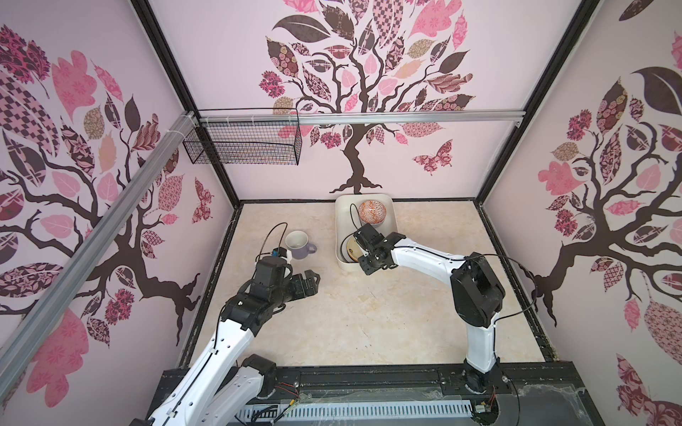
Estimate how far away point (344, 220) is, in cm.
116.5
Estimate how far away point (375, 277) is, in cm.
97.9
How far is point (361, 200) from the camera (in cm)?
114.5
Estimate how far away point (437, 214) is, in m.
1.188
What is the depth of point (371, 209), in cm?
112.7
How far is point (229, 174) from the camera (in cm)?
114.6
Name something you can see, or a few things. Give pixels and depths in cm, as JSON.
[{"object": "lavender ceramic mug", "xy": [297, 242], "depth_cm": 105.1}]
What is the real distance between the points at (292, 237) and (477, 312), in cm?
69.9
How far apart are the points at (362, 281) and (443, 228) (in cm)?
44.5
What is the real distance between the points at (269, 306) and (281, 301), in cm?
8.1
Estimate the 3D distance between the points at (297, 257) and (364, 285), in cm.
29.1
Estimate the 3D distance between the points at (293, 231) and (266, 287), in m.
0.462
